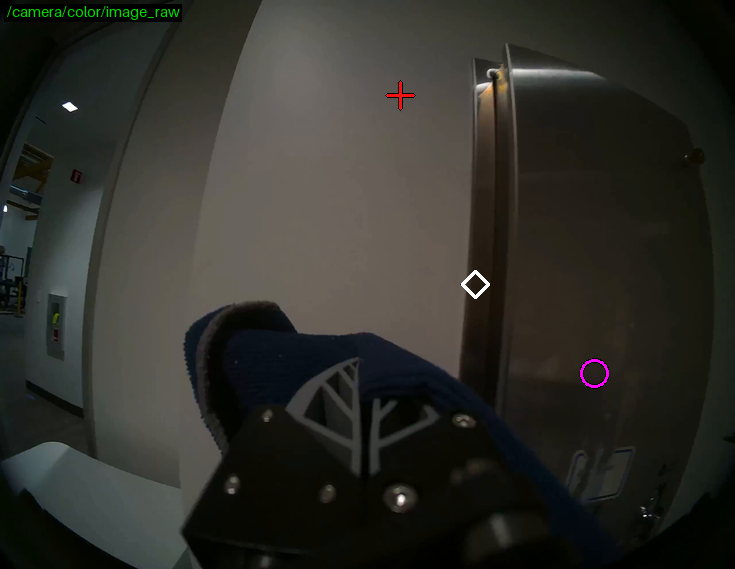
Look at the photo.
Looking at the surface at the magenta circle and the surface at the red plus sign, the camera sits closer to the surface at the magenta circle.
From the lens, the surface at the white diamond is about 27 centimeters away.
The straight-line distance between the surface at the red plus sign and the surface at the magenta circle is 34 centimeters.
